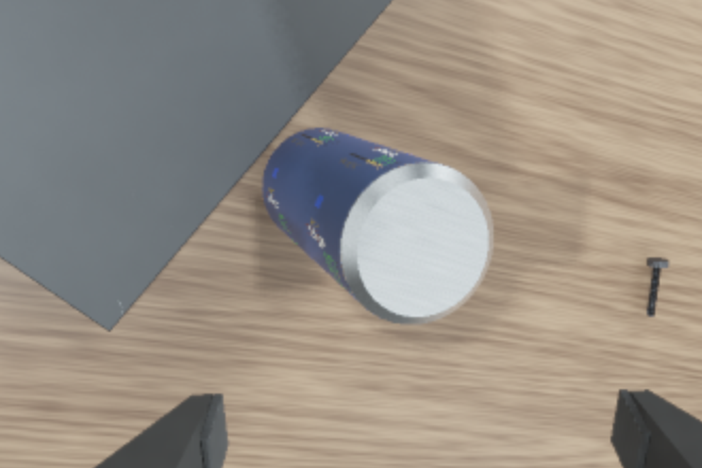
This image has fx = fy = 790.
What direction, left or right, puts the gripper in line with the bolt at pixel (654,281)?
Hmm, right.
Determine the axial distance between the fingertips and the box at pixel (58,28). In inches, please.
Something like 7.0 inches.
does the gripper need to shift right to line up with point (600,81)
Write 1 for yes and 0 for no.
1
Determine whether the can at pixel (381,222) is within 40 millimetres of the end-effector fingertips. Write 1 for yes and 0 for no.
0
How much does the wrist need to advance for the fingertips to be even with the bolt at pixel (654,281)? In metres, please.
Close to 0.265 metres.
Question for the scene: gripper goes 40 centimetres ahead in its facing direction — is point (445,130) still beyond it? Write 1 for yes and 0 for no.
0
